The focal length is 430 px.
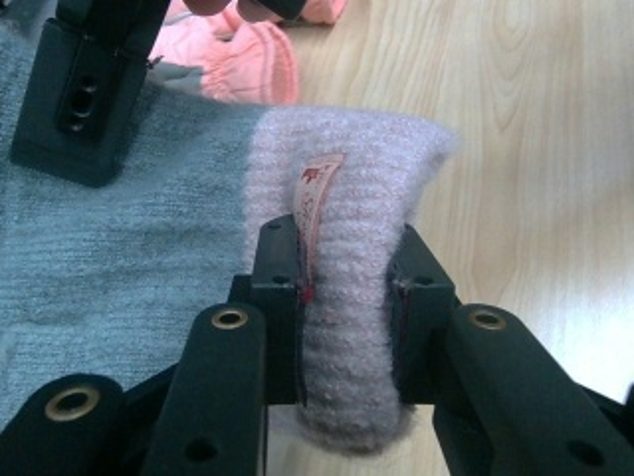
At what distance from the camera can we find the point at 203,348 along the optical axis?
6.4 centimetres

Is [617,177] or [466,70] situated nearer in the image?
[617,177]

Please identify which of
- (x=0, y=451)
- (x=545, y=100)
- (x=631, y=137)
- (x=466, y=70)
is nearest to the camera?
(x=0, y=451)

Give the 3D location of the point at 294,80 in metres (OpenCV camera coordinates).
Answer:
(-0.019, -0.126, 0.345)

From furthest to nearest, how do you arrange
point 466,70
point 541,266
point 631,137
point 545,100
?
point 466,70, point 545,100, point 631,137, point 541,266

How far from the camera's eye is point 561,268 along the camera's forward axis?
24.0 centimetres

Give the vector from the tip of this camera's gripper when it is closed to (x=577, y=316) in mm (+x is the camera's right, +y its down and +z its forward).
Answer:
(130, 33, 113)

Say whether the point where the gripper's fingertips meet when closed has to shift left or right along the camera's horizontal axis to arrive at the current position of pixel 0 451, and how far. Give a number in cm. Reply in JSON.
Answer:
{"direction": "left", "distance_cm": 4.0}

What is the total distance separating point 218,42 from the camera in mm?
337

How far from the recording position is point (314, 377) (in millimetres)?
87

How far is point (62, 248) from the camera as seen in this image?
0.406 feet

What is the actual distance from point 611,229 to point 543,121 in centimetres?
8.4

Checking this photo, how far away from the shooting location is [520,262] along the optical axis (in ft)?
0.809

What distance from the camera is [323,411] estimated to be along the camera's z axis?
0.086 m

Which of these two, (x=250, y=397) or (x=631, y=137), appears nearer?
(x=250, y=397)

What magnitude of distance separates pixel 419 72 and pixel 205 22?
18.5 cm

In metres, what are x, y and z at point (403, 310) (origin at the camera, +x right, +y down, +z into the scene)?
(0.015, 0.013, 0.079)

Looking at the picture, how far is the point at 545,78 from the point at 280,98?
0.189 m

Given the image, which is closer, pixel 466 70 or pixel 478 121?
pixel 478 121

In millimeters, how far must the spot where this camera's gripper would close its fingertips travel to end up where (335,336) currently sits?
30

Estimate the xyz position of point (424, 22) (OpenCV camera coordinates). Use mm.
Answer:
(89, -178, 359)

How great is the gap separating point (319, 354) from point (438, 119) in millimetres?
259

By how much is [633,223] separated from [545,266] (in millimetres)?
53

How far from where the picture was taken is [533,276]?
0.241m

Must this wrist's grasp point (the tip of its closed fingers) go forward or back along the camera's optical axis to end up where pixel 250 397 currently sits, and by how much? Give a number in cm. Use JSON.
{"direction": "back", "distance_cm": 5.9}

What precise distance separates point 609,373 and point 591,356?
1.0 centimetres

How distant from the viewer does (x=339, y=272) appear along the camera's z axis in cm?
8.9
